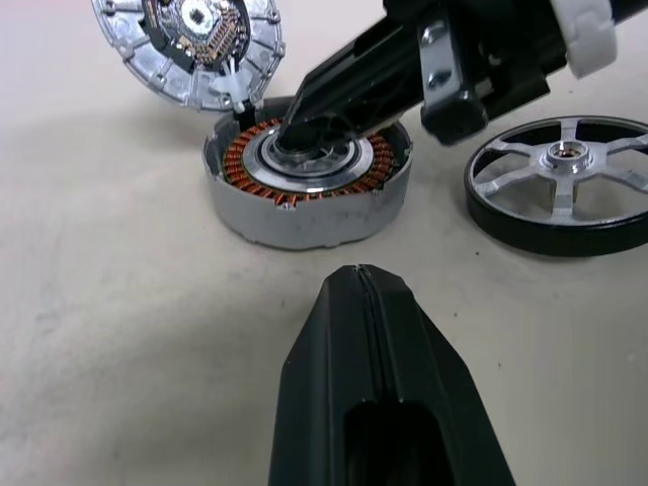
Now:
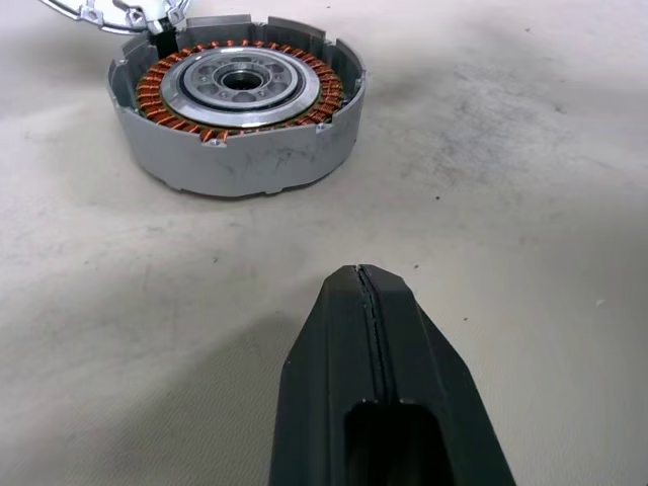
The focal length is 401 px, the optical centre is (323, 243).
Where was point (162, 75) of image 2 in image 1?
[243, 146]
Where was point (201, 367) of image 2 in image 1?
[270, 391]
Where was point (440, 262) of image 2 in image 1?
[478, 313]
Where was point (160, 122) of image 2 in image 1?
[242, 187]
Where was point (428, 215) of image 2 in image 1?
[468, 269]
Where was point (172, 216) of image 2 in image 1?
[247, 263]
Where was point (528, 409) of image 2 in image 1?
[555, 450]
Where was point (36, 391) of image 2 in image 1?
[142, 401]
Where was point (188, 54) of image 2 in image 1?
[264, 127]
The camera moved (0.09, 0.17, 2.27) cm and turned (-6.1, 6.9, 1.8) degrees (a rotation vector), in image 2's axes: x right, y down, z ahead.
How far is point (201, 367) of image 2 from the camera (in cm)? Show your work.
Same point in image 1: (270, 391)
Lens distortion: small
With the camera's turn undone = (270, 391) rotated by (6.1, -6.9, -1.8) degrees = (226, 349)
Disparity in x = 226 − 201 = 25 px
Pixels from centre = 226 − 323 = -97 px
Depth = (focal length × move right − pixels from centre × move ahead) / disparity = (401 × 0.09 − (-97) × 2.27) / 25 = (36.09 − (-220.19)) / 25 = 256.28 / 25 = 10.3 cm
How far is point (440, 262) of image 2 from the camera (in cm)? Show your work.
Same point in image 1: (478, 313)
Lens distortion: small
With the camera's turn undone = (478, 313) rotated by (6.1, -6.9, -1.8) degrees = (425, 264)
Disparity in x = 425 − 440 = -15 px
Pixels from centre = 425 − 323 = 102 px
Depth = (focal length × move right − pixels from centre × move ahead) / disparity = (401 × 0.09 − 102 × 2.27) / (-15) = (36.09 − 231.54) / (-15) = -195.45 / (-15) = 13.0 cm
